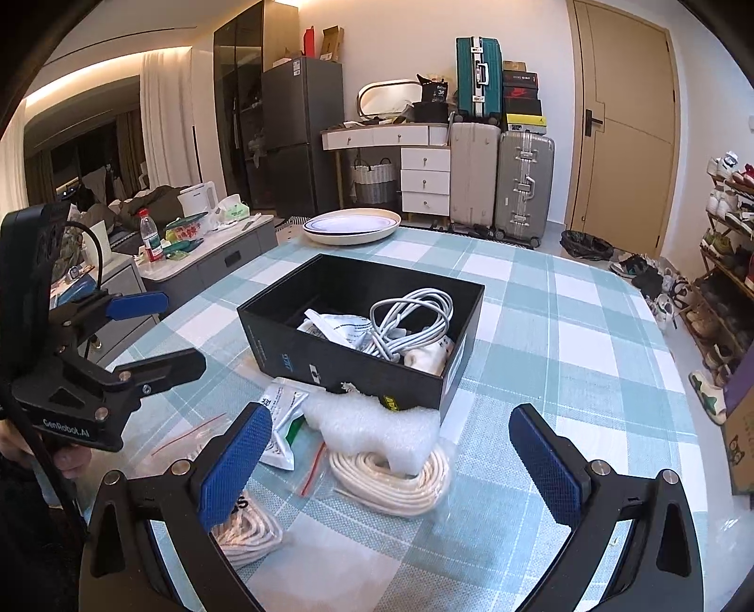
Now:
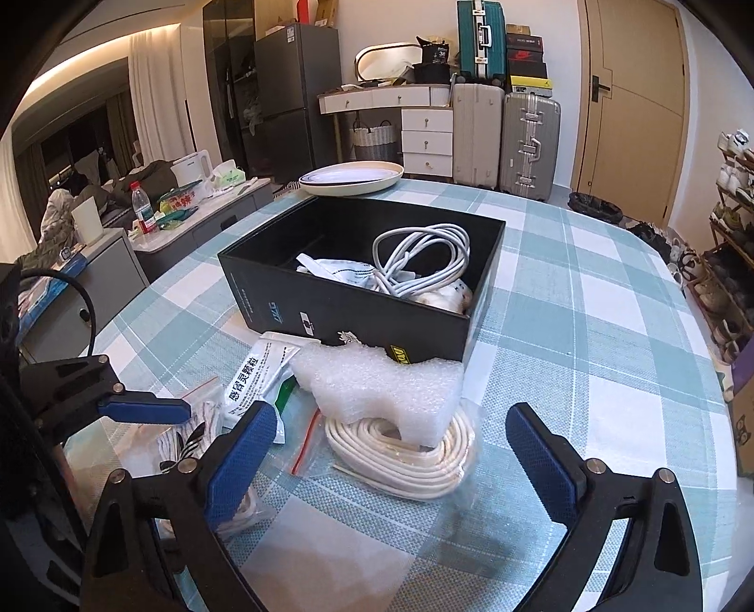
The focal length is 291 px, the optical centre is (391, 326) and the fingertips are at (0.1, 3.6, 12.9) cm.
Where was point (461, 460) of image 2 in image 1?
[436, 486]
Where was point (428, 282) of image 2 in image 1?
[416, 339]
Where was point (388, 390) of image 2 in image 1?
[380, 431]
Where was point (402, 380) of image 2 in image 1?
[391, 423]
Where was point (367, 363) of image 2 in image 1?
[364, 409]
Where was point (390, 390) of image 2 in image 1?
[381, 431]
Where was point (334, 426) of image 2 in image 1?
[337, 458]
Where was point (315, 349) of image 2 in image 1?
[322, 396]
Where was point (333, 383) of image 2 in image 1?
[337, 424]
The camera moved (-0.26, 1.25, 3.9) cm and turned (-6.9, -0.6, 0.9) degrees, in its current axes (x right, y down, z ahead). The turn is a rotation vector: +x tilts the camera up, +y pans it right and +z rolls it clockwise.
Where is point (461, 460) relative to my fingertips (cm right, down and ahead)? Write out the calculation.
Same point in image 1: (436, 486)
Lens distortion: noticeable, but triangulation still works here
With the camera's turn undone = (436, 486) rotated by (6.9, 0.6, -0.9) degrees = (439, 443)
Disparity in x = 439 − 461 = -22 px
Pixels from centre = 439 − 391 = 48 px
Depth = (focal length × move right − pixels from centre × move ahead) ÷ disparity = (291 × (-0.26) − 48 × 3.9) ÷ (-22) = (-75.66 − 187.2) ÷ (-22) = -262.86 ÷ (-22) = 11.9 cm
Right of the camera ≈ 3.2 cm
Down from the camera ≈ 6.0 cm
Offset = (right, down, depth) − fingertips = (3.2, 6.0, 11.9) − (0.1, 3.6, 12.9) = (3.1, 2.4, -1.0) cm
Would closing now pinch that exact spot? no
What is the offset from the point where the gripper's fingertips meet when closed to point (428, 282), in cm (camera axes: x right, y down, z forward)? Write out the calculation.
Same point in image 1: (416, 339)
Lens distortion: too large to triangulate
Estimated depth ≈ 19.8 cm
Right of the camera = (x − centre x) × depth ÷ focal length = (428 − 391) × 19.8 ÷ 291 = 2.5 cm
Down from the camera = (y − centre y) × depth ÷ focal length = (282 − 326) × 19.8 ÷ 291 = -3.0 cm
Offset = (right, down, depth) − fingertips = (2.5, -3.0, 19.8) − (0.1, 3.6, 12.9) = (2.4, -6.6, 6.9) cm
Would closing now pinch that exact spot? no
